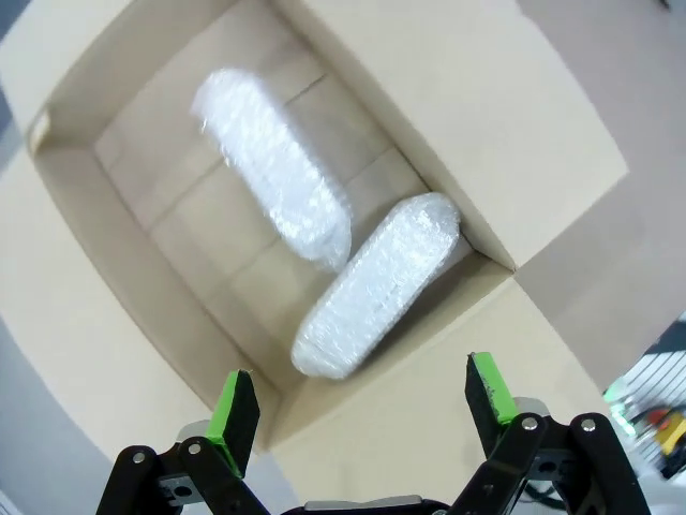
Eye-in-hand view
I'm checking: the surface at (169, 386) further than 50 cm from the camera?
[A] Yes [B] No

B

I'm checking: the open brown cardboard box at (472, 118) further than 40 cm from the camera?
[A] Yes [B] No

B

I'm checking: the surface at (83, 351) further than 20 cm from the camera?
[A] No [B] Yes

B

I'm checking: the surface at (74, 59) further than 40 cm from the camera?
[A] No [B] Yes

A

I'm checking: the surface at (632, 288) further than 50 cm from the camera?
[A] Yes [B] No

B

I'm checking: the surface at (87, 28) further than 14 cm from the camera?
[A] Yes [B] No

A

